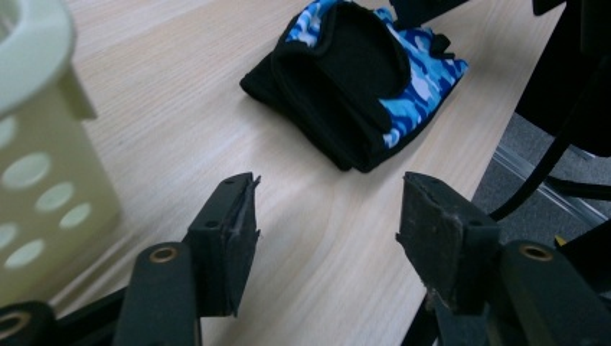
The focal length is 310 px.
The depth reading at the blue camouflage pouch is 148 mm.
